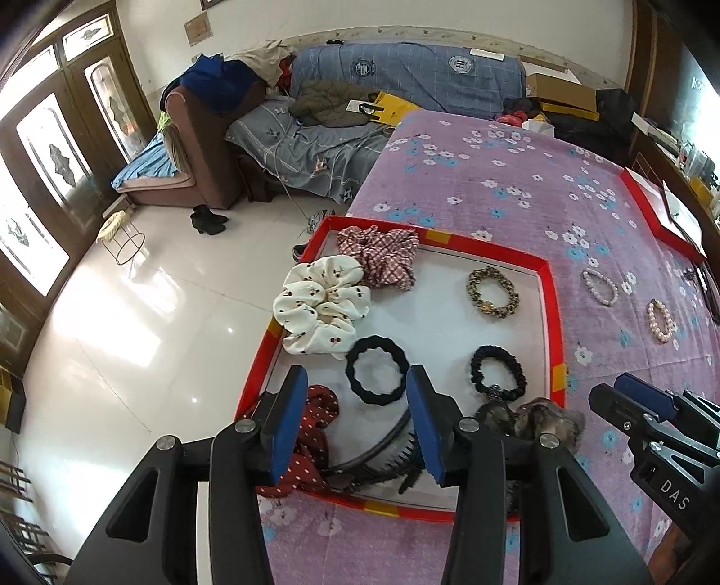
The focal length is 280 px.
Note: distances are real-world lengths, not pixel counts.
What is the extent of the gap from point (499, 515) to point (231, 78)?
71.50 inches

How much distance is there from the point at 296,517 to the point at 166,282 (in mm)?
1709

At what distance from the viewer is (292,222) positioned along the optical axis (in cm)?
152.3

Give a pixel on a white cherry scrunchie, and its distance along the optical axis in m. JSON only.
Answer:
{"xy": [319, 310], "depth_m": 0.232}

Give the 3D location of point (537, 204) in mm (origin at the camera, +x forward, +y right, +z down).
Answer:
(352, 283, -151)

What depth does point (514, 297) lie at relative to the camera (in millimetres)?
256

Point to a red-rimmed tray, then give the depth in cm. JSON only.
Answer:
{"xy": [551, 315], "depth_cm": 23.6}

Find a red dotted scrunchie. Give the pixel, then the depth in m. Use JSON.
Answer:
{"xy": [315, 432], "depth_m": 0.174}

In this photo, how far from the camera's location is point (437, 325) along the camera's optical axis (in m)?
0.25

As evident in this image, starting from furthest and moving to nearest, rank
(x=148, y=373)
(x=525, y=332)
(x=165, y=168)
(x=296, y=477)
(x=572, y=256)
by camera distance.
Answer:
(x=165, y=168) → (x=148, y=373) → (x=572, y=256) → (x=525, y=332) → (x=296, y=477)

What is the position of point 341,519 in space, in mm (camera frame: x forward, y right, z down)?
(168, -13, 173)

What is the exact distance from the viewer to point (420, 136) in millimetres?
473

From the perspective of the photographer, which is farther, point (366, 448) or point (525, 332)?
point (525, 332)

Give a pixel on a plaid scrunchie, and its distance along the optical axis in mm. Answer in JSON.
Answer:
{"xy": [382, 256], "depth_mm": 255}

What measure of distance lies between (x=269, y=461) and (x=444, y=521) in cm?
15.7

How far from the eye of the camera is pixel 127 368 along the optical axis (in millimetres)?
1120

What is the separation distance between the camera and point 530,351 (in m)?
0.23

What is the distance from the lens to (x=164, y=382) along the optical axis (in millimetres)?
1072

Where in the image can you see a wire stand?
(128,245)

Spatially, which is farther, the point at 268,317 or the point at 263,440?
the point at 268,317

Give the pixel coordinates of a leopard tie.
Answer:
[492,292]

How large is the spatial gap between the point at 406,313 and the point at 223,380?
3.528 feet

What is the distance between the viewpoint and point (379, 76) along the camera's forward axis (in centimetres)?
121.3
